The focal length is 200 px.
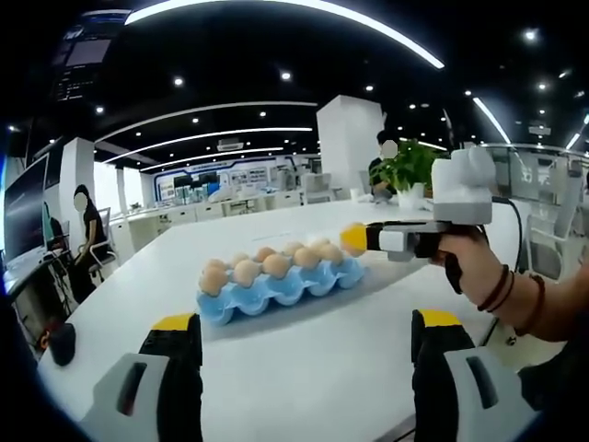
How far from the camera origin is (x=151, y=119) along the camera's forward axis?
2818mm

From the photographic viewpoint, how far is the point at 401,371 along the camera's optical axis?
0.12 metres

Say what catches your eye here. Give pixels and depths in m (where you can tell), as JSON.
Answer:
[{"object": "blue egg tray", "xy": [276, 293]}, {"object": "potted plant", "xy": [410, 168], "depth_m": 0.752}]

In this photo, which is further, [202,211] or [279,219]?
[202,211]

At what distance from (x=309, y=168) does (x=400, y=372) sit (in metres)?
6.51

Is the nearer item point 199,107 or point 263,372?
point 263,372

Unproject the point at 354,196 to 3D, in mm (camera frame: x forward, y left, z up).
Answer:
(1315, -359, 183)

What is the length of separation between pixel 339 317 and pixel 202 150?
6.64 m

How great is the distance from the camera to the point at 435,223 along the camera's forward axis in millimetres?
159

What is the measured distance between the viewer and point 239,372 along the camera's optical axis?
0.459 feet

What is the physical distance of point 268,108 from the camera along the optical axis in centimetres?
412.1

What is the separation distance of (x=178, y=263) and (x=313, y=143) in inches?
243.90

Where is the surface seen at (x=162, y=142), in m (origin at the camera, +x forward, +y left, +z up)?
(4.161, 4.020, 2.310)

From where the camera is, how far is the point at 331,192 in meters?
3.38

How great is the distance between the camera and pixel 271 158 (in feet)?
19.55

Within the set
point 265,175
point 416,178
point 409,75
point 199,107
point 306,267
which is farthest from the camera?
point 265,175

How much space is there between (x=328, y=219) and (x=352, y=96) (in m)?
4.00

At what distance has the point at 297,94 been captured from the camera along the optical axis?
3490mm
